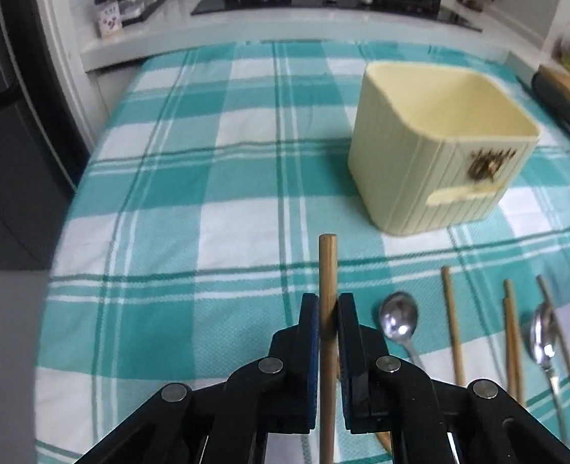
**Question:** How far is the spoons located at 399,319 from me, looking through this camera? Answer in cm.
**Answer:** 22.7

**Question:** How far is point 561,320 from where the picture was taken? Answer in cm.
**Answer:** 22.3

**Question:** Please verify whether the lens is less than 80 centimeters from the tablecloth located at 206,171.
**Answer:** Yes

**Question:** Can you tell how far the holder located at 444,151 is from the camera? Answer in cm.
**Answer:** 19.9

